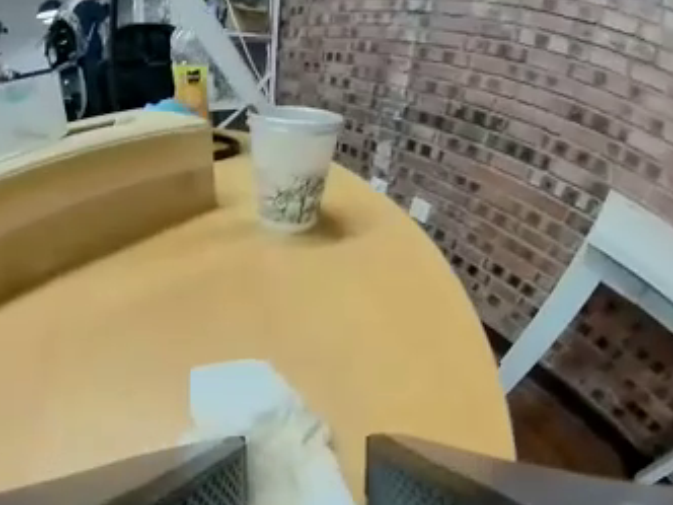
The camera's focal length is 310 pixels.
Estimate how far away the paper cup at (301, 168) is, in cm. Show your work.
Real span ≈ 5.9 cm
Endpoints: (254, 168), (329, 168)
Span in the image = 329 - 254 = 75 px
Depth = focal length · real span / span in the image = 310 · 5.9 / 75 = 24.4 cm
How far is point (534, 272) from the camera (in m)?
0.94
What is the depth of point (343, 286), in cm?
21.7
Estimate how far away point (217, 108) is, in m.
1.76
